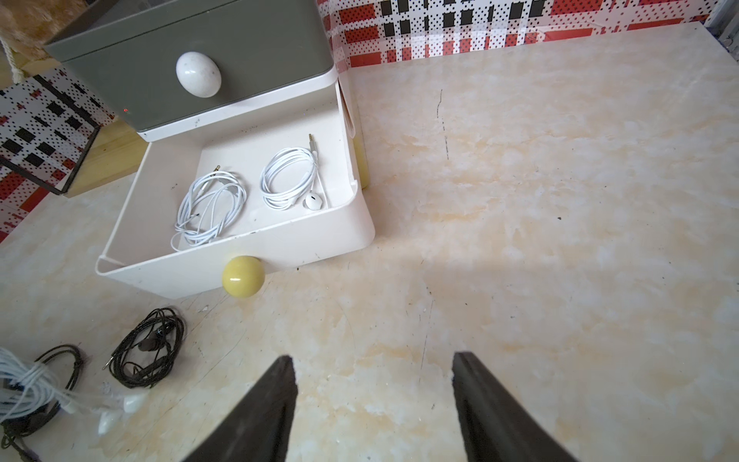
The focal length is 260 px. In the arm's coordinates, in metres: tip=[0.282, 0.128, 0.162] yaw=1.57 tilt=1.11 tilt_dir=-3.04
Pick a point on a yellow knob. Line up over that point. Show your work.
Yellow knob: pixel (243, 277)
Where the gripper would land: (411, 407)
Error right in the image ~ -0.103 m
Error up in the image ~ 0.066 m
Image right, in the arm's axes = (cos(yaw), sin(yaw)) = (cos(1.57), sin(1.57)) = (0.001, 1.000)
Image up, in the arm's axes = (-sin(yaw), cos(yaw)) = (-1.000, 0.001)
Move = error right * image right + error up * image up = -0.103 * (0.001, 1.000) + 0.066 * (-1.000, 0.001) = (-0.066, -0.103) m
New position = tip + move = (0.282, 0.128) + (-0.066, -0.103) = (0.216, 0.025) m
Distance to move = sqrt((-0.066)**2 + (-0.103)**2) = 0.122 m
Lined up to begin with (within 0.02 m)? 0.122 >= 0.02, so no
